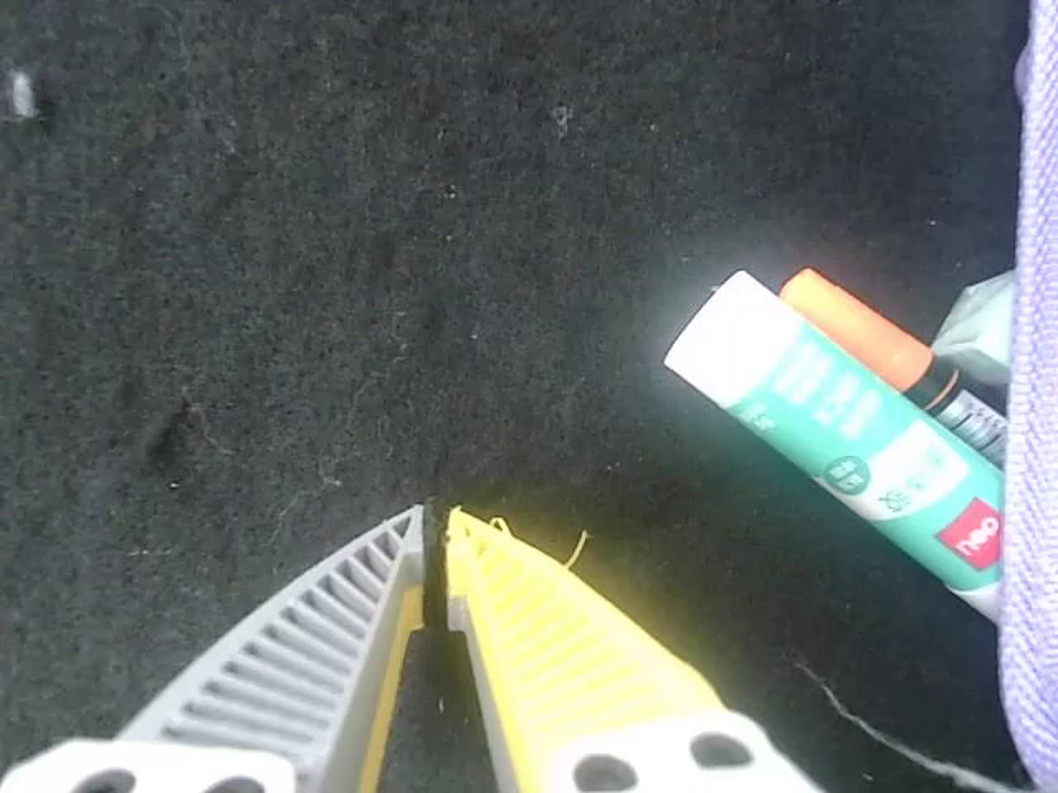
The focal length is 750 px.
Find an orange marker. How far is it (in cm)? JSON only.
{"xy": [870, 341], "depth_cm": 13.1}
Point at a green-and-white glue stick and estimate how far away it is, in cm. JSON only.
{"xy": [842, 438], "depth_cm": 12.1}
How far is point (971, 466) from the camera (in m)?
0.120
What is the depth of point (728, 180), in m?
0.141
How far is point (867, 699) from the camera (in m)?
0.141
